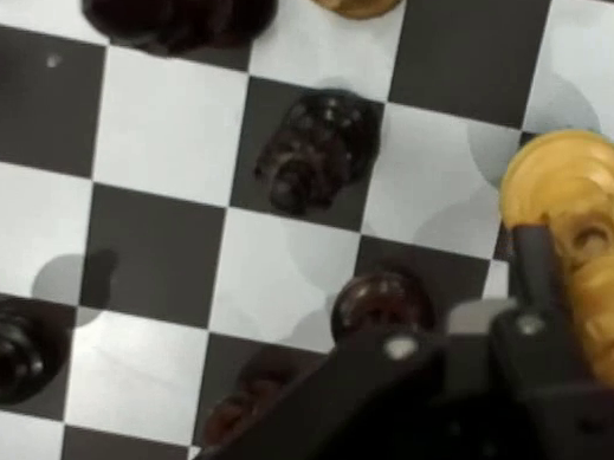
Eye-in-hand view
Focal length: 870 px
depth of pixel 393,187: 25.0 centimetres.
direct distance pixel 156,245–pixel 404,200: 7.4 centimetres.
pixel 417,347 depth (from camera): 11.8 centimetres.
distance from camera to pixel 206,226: 26.4 centimetres.
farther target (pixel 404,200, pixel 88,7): Pixel 404,200.
